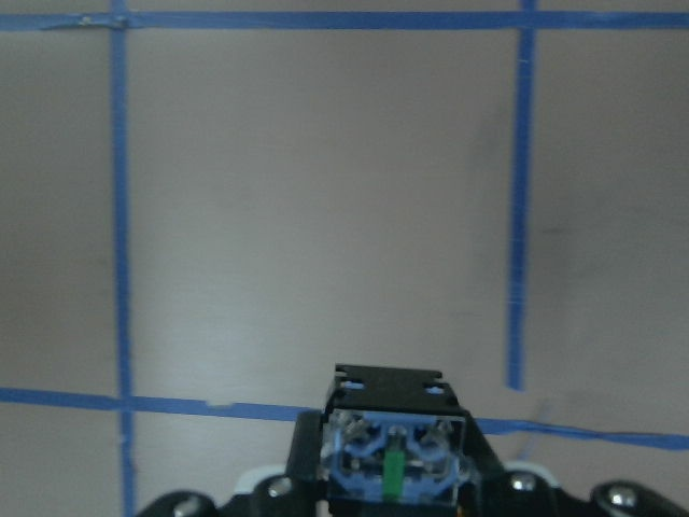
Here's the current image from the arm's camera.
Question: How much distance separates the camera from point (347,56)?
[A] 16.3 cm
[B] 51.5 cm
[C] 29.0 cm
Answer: C

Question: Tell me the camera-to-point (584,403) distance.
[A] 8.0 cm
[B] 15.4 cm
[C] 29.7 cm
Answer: C

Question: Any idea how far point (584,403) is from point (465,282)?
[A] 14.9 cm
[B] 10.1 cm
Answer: B

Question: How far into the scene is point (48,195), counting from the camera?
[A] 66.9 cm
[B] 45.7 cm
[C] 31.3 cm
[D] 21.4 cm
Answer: C

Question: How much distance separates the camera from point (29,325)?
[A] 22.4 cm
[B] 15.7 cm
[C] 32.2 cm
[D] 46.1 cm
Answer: C

